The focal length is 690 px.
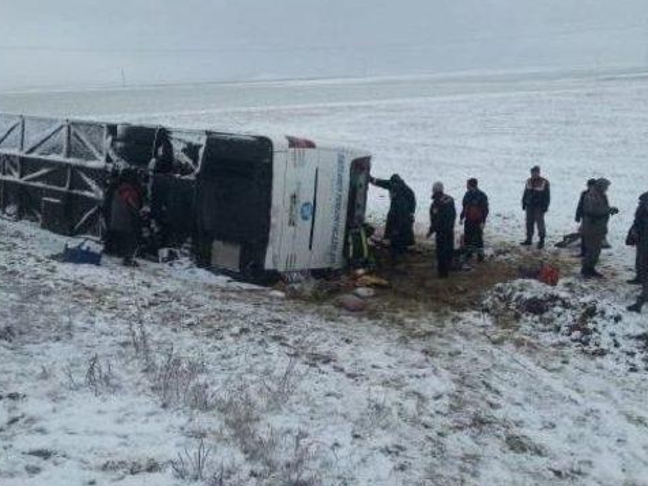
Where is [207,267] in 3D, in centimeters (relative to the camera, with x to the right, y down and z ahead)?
(-203, 43, 1185)

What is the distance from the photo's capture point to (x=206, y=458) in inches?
206

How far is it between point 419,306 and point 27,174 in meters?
9.08

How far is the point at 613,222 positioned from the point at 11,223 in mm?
13956

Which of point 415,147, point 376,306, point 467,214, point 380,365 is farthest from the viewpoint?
point 415,147

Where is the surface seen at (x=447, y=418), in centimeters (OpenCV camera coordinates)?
(120, 172, 678)

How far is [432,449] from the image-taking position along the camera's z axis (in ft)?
20.0

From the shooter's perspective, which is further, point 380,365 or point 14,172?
point 14,172

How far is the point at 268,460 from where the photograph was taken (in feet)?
17.6

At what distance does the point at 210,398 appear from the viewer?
6376mm

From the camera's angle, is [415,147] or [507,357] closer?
[507,357]

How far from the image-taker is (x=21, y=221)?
48.5 ft

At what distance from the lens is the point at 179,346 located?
775cm

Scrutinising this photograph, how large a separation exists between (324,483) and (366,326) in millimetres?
4533

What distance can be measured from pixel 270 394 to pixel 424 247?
27.7ft

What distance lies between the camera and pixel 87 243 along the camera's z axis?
13.2 metres

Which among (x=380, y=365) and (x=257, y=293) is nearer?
(x=380, y=365)

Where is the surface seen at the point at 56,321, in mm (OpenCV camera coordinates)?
(-3125, 923, 7867)

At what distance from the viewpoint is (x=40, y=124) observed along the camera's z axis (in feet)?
47.3

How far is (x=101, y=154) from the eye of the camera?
13.0 m

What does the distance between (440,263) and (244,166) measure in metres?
3.88

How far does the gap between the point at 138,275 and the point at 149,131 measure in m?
2.89

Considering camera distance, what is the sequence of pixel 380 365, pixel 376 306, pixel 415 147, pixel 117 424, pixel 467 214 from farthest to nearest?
pixel 415 147, pixel 467 214, pixel 376 306, pixel 380 365, pixel 117 424
